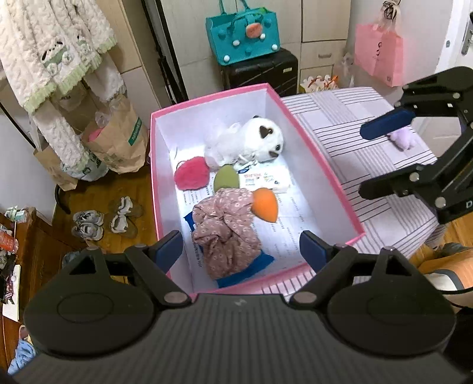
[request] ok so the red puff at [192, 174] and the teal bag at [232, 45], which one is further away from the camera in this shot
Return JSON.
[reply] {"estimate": "teal bag"}
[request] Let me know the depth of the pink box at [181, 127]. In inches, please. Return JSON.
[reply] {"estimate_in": 14.5}
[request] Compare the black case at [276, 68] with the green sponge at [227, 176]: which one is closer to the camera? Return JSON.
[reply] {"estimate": "green sponge"}
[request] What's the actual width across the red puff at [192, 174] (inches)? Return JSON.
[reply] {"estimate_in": 2.4}
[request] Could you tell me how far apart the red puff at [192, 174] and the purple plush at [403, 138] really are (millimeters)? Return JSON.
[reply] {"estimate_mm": 422}
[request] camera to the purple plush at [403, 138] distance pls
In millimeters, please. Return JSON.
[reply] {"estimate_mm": 359}
